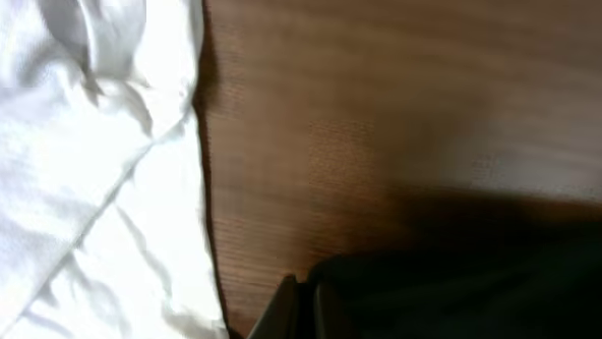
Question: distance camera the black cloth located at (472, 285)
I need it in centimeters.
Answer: approximately 17.6 centimeters

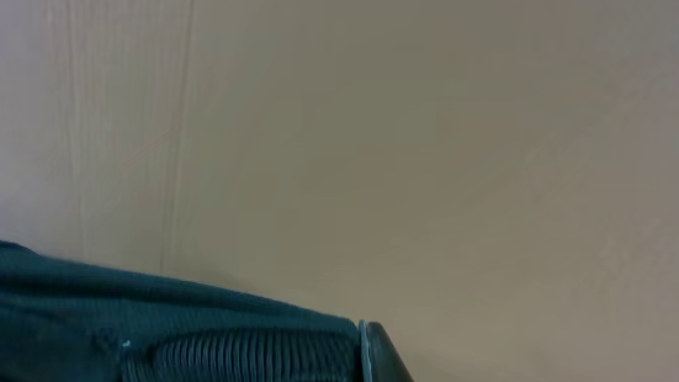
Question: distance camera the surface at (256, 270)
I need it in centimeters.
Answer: approximately 34.4 centimeters

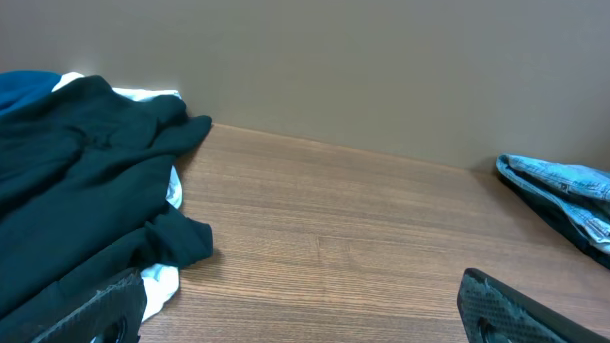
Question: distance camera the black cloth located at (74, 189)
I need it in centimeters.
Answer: approximately 30.3 centimeters

